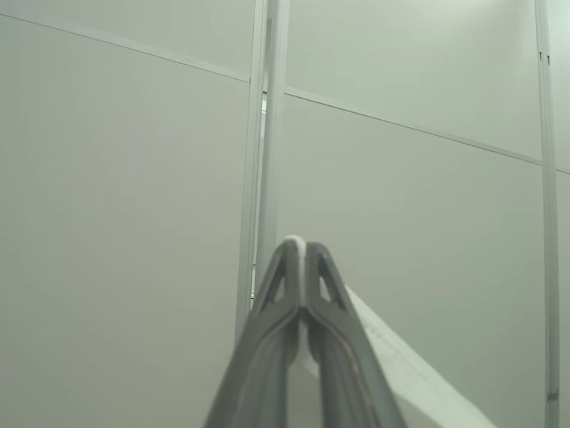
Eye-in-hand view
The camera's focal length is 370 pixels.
point x=220, y=311 camera range (centimetres): 69.9
direct distance point x=555, y=23–point x=220, y=311 (centimetres): 144.7
foreground pick, point x=555, y=23 vs point x=140, y=130: point x=140, y=130
depth at point x=11, y=286 (centimetres): 56.2
distance camera to point x=526, y=191 (centimetres): 113.9
Euclidean distance point x=252, y=20 to point x=245, y=185 (centimetres): 35.6
point x=252, y=20 distance from viewpoint (centimetres): 79.6
point x=526, y=191 / point x=140, y=130 distance (centimetres): 114.0
